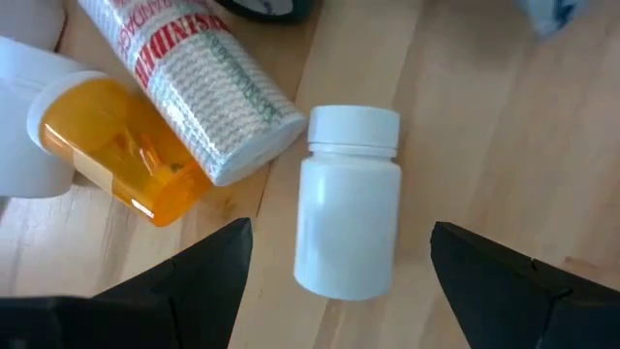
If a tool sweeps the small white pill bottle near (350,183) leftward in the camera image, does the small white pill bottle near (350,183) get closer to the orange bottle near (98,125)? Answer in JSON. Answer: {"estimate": "yes"}
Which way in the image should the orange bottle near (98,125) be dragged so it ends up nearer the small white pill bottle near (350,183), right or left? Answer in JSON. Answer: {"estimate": "right"}
